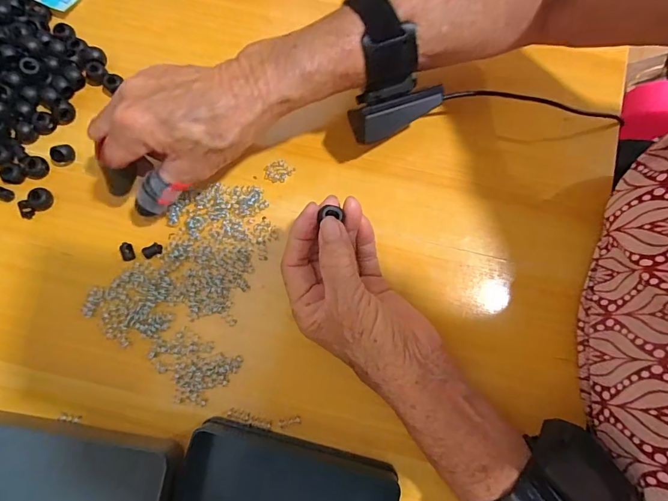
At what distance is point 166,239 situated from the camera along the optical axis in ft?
1.11

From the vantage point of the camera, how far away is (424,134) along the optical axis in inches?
13.93

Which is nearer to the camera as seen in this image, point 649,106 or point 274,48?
point 274,48

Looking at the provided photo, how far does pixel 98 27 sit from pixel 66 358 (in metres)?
0.29

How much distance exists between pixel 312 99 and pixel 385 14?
70mm

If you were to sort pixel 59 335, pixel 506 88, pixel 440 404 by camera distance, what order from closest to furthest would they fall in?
pixel 440 404 → pixel 59 335 → pixel 506 88

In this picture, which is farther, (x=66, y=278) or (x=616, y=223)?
(x=66, y=278)

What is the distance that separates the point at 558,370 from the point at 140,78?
36.2 cm

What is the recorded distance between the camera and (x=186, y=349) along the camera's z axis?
31.9 cm

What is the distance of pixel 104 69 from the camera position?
0.36 m

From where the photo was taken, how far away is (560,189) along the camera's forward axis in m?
0.34

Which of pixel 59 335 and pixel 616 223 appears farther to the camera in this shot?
pixel 59 335

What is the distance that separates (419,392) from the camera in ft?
0.81

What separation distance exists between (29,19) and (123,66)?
8.9 centimetres

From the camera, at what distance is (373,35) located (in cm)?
26.3

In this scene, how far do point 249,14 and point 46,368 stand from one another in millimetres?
349

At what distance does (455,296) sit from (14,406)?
35.1 centimetres

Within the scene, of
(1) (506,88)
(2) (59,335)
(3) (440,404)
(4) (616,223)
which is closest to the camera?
(3) (440,404)

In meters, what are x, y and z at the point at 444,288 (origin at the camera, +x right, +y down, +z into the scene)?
(0.089, 0.031, 0.330)

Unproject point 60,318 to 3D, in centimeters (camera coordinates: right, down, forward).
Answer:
(-21.7, 5.4, 32.8)

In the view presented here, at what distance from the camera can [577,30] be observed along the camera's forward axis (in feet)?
0.90

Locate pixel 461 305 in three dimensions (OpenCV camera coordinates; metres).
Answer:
(0.101, 0.044, 0.327)

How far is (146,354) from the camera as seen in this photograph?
31.9cm
